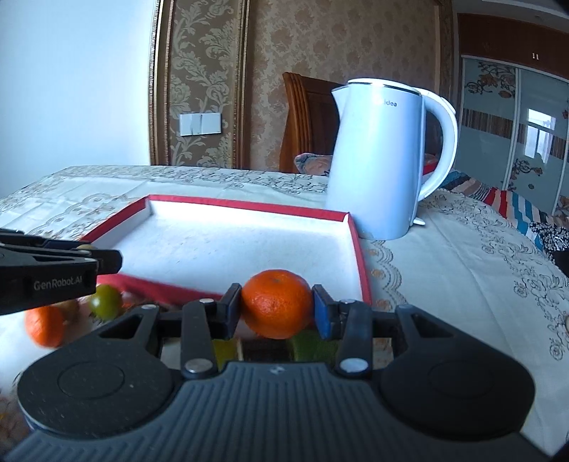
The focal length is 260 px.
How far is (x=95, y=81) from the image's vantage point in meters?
0.750

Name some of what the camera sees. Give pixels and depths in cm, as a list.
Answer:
- orange (277,302): 11.9 cm

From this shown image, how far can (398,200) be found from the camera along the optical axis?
0.358m

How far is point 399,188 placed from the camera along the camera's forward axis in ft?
1.156

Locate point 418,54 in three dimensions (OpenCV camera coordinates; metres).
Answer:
(1.233, -1.479, 1.700)

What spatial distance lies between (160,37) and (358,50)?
47.04 inches

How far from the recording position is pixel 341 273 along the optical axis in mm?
286

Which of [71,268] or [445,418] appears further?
[71,268]

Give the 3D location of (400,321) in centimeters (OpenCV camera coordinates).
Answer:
(4.0, 3.1, 7.5)

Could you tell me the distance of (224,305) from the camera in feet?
0.344

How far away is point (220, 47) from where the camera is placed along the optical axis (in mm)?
900

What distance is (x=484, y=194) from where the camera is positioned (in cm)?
144.5

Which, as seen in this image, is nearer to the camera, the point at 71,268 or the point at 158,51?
the point at 71,268

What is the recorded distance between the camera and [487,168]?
8.188ft

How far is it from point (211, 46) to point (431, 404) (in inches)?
46.05

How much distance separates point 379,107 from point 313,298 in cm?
29.8

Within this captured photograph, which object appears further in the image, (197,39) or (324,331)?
(197,39)

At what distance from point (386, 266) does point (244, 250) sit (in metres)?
0.175
